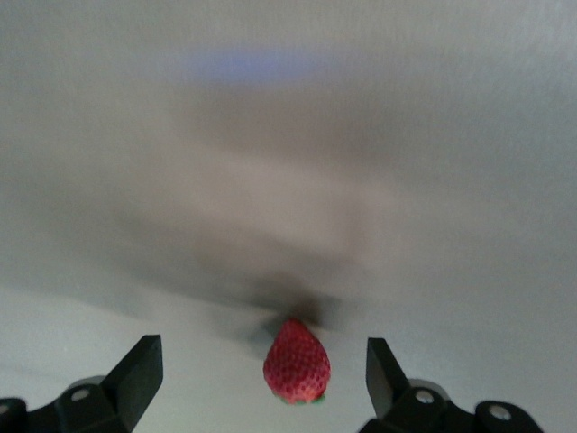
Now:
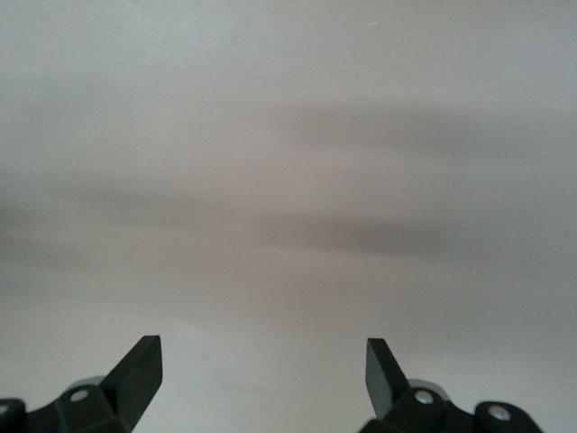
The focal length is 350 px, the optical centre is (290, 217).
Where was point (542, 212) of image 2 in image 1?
[363, 29]
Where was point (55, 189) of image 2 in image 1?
out of view
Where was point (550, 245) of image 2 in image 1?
[382, 147]
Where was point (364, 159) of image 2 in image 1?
out of view
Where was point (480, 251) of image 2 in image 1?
[200, 131]
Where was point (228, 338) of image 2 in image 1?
out of view
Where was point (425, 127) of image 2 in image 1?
out of view
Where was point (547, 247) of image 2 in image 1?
[375, 151]
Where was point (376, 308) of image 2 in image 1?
out of view
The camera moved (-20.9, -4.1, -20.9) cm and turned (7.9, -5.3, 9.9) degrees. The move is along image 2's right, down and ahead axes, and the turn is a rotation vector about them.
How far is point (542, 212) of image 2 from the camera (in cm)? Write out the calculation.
In image 1: (363, 29)
Lens distortion: small
Corrected for the turn = (363, 29) rotated by (-7.9, 5.3, -9.9) degrees = (363, 72)
Disparity in x = 363 − 542 = -179 px
Pixels from centre = 363 − 290 = 73 px
Depth = (focal length × move right − pixels from centre × move ahead) ÷ disparity = (350 × (-20.9) − 73 × (-20.9)) ÷ (-179) = (-7315 − (-1525.7)) ÷ (-179) = -5789.3 ÷ (-179) = 32.3 cm
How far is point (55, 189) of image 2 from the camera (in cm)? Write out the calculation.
In image 1: out of view, so can't triangulate
Depth by eye ≈ 34.2 cm
